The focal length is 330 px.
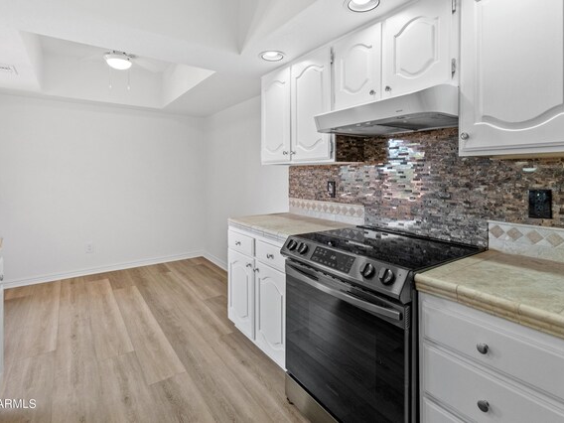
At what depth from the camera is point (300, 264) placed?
1.80 m

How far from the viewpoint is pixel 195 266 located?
15.2ft

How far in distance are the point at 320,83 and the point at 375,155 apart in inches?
23.5

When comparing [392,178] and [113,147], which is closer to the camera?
[392,178]

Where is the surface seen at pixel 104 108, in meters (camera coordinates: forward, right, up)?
(4.27, -2.29, 1.33)

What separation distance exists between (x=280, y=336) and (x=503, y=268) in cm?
133

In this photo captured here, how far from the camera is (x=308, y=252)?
5.74ft

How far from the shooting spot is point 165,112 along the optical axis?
469cm

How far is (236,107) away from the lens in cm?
410

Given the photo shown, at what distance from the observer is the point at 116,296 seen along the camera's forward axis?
11.7 ft

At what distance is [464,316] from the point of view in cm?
111

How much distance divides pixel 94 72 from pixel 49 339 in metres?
2.98

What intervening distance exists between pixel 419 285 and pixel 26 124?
449cm

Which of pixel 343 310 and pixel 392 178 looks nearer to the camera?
pixel 343 310

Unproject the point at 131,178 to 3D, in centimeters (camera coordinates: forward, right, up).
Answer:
(455, -207, 46)

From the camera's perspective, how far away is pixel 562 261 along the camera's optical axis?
139cm

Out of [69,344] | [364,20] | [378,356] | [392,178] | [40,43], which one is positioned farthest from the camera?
[40,43]

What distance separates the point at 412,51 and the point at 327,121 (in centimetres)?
54

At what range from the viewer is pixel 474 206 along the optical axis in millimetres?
1682

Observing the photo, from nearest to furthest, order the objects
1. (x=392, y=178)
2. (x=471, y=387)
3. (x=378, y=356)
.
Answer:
(x=471, y=387) → (x=378, y=356) → (x=392, y=178)

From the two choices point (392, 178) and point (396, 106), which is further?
point (392, 178)

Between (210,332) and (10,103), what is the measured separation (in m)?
3.42

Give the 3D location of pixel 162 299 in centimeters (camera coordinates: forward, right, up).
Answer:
(347, -126, -92)
